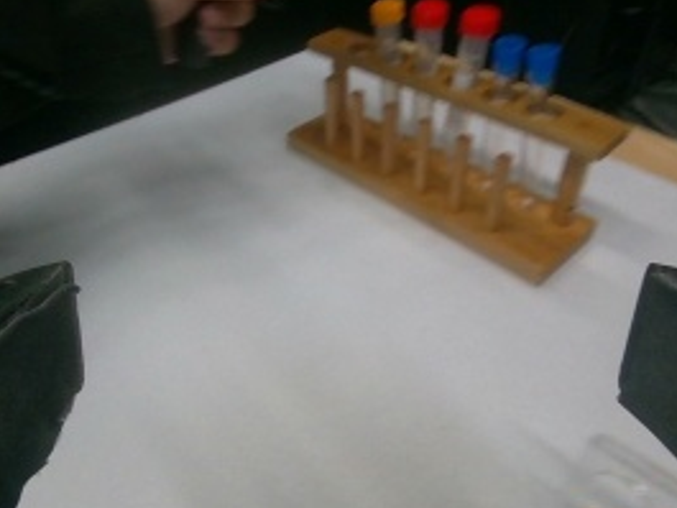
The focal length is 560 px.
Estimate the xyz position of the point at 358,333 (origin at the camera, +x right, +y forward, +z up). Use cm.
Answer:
(1.1, 33.0, -4.7)

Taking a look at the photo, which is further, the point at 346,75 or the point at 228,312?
the point at 346,75

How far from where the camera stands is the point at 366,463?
0.270 m

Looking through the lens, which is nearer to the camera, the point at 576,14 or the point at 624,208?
the point at 624,208

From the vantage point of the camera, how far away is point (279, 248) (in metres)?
0.384

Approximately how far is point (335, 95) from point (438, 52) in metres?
0.091

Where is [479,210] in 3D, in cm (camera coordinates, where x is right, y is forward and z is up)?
(9.5, 38.9, 3.0)

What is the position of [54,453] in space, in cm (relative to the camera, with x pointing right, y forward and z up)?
(-14.4, 27.1, -10.2)

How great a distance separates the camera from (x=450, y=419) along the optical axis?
288 millimetres

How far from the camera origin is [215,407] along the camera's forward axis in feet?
0.960

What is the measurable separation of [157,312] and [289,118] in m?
0.248

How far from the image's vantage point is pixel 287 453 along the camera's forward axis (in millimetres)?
274

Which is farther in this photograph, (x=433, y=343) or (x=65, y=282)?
(x=433, y=343)

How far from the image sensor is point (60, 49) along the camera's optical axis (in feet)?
0.982

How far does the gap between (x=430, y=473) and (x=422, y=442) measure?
1.6 centimetres

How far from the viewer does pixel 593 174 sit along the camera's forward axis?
1.447 feet

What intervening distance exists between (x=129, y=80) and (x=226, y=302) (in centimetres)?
15.2

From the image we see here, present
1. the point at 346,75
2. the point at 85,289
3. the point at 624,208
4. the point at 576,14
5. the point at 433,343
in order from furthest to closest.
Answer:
the point at 576,14, the point at 346,75, the point at 624,208, the point at 85,289, the point at 433,343

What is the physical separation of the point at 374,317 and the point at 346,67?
0.211 m

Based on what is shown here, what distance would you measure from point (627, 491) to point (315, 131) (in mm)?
354

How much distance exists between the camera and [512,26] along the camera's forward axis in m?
1.524

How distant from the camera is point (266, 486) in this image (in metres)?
0.261

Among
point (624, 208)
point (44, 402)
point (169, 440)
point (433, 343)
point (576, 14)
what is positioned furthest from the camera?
point (576, 14)
